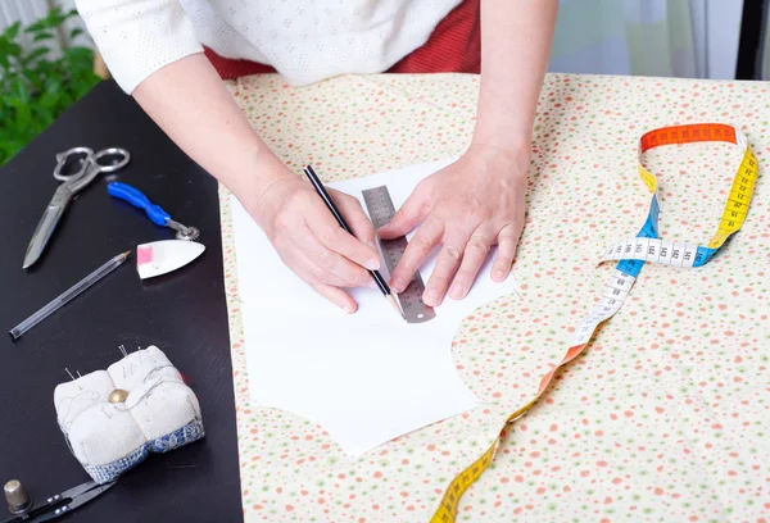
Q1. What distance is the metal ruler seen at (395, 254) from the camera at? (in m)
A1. 1.29 meters

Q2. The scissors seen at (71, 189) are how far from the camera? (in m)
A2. 1.42 meters

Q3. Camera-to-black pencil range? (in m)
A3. 1.27 meters

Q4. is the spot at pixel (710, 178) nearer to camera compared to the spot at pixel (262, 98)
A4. Yes

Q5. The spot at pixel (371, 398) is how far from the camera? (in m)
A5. 1.14 meters

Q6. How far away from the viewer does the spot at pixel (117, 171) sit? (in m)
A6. 1.45 meters

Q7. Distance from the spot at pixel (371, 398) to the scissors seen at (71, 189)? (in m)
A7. 0.47 meters

